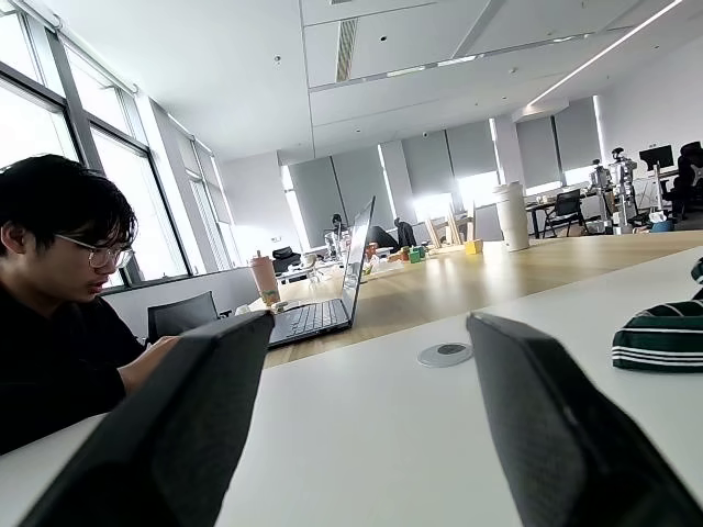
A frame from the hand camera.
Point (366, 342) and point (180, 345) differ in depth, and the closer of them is point (180, 345).
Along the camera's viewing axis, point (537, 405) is 0.061 meters out.
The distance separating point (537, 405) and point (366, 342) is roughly 0.425 meters.
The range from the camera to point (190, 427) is 0.061 meters.
